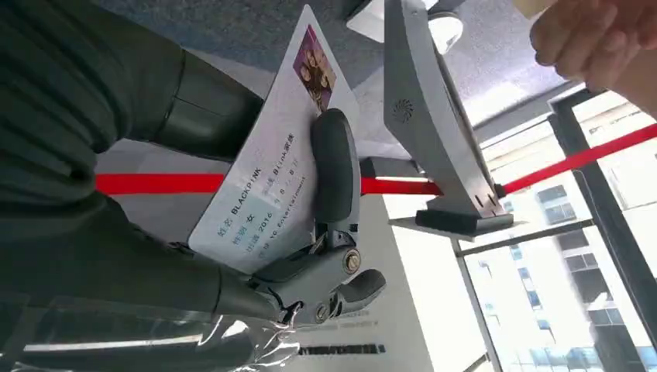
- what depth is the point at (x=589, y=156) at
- I'd say 122.3 centimeters.
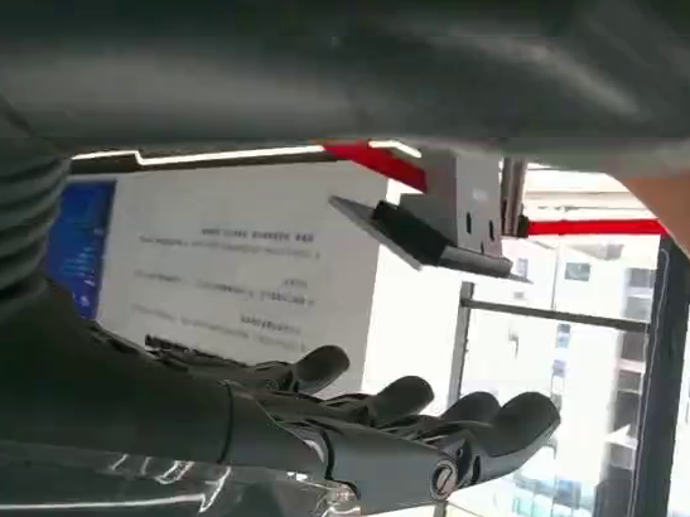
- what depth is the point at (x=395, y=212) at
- I'd say 117.2 centimeters.
